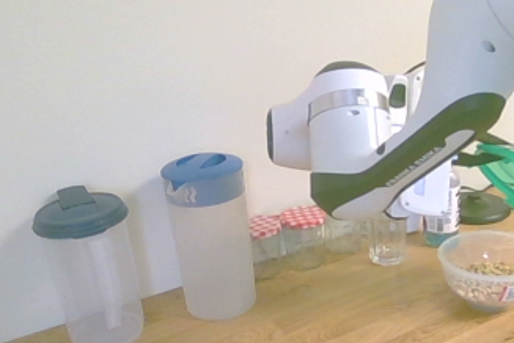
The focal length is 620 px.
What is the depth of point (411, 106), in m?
0.806
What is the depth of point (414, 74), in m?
0.804
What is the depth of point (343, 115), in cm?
67.9
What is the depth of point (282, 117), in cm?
75.0
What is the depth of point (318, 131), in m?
0.696
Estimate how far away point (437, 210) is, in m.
0.855
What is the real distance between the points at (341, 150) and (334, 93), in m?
0.067
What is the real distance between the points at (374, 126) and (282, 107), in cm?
13.6
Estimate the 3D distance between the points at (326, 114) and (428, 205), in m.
0.237
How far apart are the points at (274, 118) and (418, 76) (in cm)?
20.1
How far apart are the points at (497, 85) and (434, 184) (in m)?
0.324
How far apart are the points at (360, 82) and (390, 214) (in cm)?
22.7
